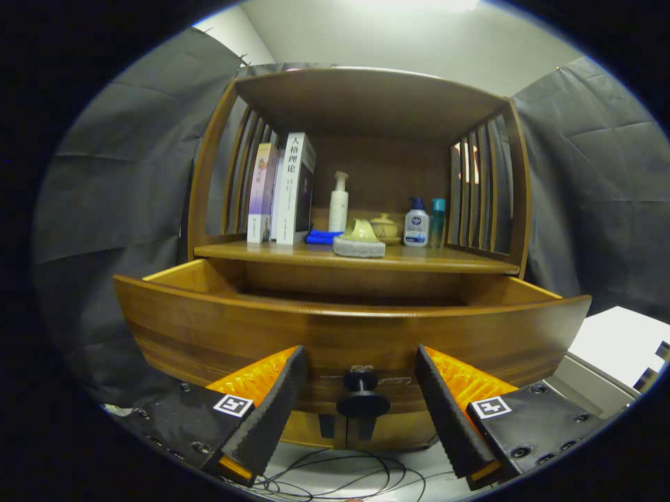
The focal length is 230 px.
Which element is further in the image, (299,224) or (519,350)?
(299,224)

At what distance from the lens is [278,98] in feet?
1.289

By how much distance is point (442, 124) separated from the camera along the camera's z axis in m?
0.450

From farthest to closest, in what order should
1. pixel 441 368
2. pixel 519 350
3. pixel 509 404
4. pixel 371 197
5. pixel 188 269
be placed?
1. pixel 371 197
2. pixel 188 269
3. pixel 519 350
4. pixel 441 368
5. pixel 509 404

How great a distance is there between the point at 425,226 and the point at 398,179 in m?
0.196

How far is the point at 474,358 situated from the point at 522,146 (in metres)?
0.386

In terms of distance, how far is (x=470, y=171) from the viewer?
459 millimetres

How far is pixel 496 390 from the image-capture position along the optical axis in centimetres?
6.8

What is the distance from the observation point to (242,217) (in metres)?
0.482

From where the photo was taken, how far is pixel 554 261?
0.651m

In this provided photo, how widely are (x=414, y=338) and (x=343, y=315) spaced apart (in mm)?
57

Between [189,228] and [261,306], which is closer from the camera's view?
[261,306]

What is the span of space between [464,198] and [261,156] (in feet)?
1.617

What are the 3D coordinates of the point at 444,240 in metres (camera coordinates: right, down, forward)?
(0.317, -0.039, 0.610)

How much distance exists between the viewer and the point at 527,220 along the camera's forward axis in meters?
0.264

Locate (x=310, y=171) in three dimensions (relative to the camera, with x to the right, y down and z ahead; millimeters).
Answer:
(-66, -222, 531)

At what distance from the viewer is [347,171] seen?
62.8cm

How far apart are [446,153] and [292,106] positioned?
1.563 ft

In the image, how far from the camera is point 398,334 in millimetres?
149

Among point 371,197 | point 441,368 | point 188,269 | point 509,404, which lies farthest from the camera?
point 371,197

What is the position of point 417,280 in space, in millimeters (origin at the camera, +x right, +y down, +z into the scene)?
(177, 73, 465)

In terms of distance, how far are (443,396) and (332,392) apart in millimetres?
110

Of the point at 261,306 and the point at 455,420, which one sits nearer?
the point at 455,420
